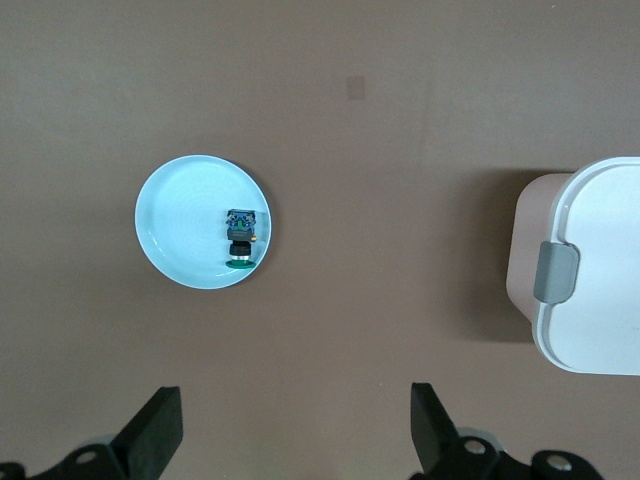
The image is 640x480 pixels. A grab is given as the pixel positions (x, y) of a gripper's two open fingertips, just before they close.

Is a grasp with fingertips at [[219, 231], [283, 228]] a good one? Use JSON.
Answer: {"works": true}

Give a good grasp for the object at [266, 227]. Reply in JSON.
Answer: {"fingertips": [[223, 221], [277, 231]]}

